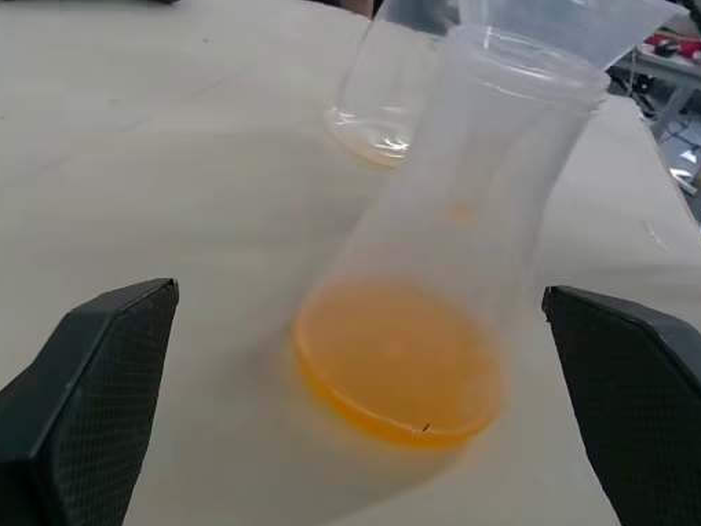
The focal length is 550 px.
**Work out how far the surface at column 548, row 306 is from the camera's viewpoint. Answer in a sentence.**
The camera sees the surface at column 548, row 306 at a depth of 10.5 cm.

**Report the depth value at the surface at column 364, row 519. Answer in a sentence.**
The surface at column 364, row 519 appears at a camera distance of 16.4 cm.

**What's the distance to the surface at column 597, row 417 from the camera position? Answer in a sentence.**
The range from the camera to the surface at column 597, row 417 is 8.4 cm.

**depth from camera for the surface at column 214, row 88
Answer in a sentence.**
Looking through the camera, the surface at column 214, row 88 is about 42.4 cm away.

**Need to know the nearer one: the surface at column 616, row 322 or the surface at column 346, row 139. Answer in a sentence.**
Of the surface at column 616, row 322 and the surface at column 346, row 139, the lower depth value goes to the surface at column 616, row 322.

